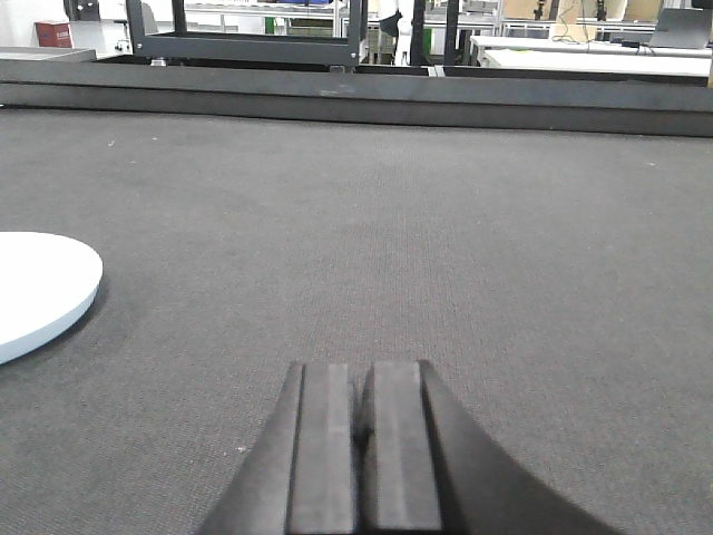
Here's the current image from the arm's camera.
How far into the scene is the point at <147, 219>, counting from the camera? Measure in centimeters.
Roughly 56.4 cm
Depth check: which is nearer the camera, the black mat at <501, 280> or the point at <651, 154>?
The black mat at <501, 280>
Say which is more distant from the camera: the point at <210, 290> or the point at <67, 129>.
The point at <67, 129>
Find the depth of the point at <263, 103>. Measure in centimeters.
Roughly 104.3 cm
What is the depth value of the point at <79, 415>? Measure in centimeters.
Roughly 30.4 cm
